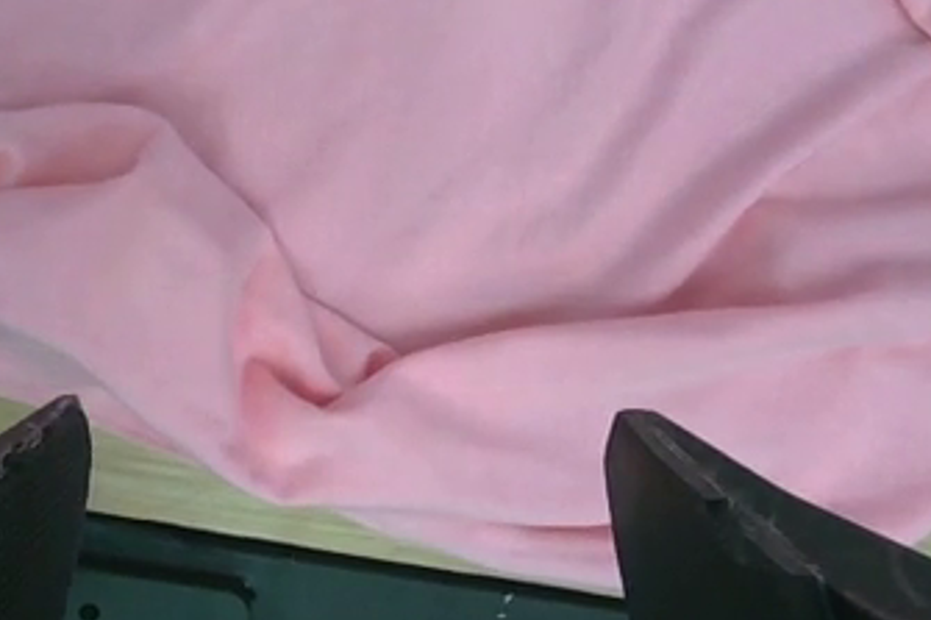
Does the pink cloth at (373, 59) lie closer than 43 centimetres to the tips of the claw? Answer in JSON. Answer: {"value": true}
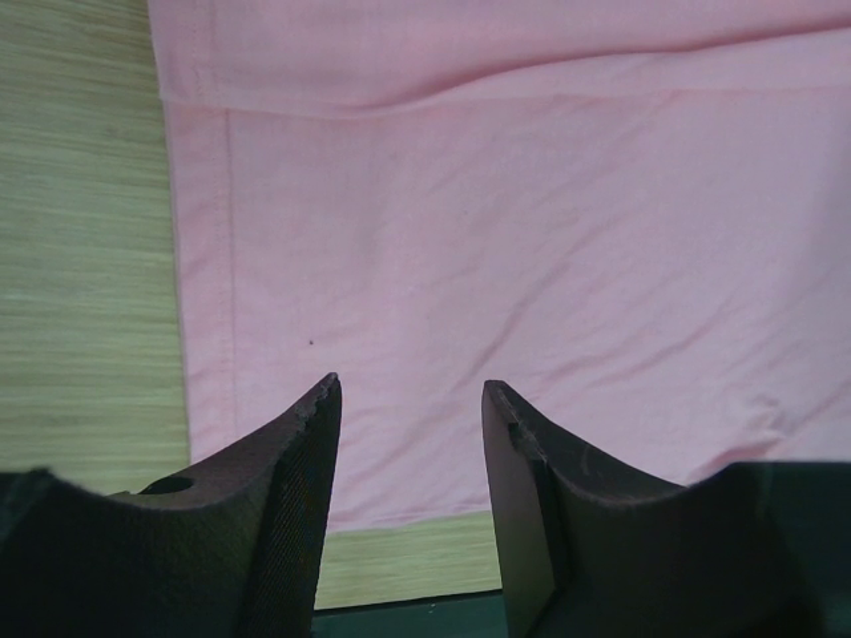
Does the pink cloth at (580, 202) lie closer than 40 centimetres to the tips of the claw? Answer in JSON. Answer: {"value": true}
